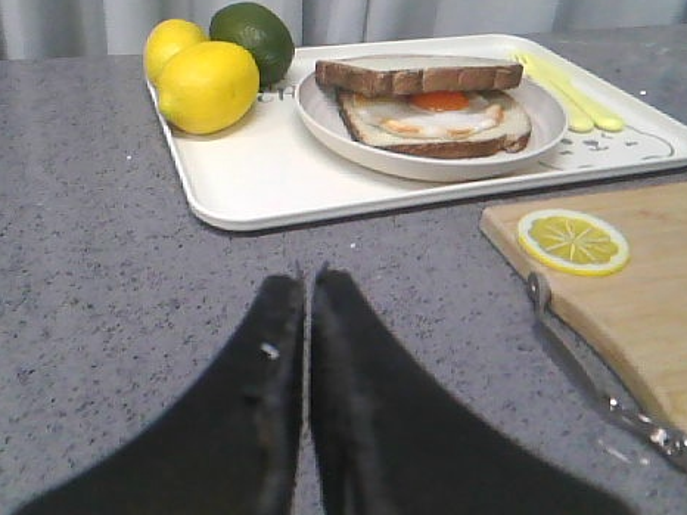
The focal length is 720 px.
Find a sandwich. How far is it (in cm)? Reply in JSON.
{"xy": [443, 106], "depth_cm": 51.4}
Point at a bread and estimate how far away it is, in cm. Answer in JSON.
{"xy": [381, 74], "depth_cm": 47.4}
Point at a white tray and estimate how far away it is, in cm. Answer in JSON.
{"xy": [255, 176], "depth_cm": 47.7}
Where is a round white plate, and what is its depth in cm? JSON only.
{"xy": [496, 166], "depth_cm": 45.4}
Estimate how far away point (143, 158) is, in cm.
49.4
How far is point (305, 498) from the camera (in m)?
0.27
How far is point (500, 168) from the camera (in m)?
0.46
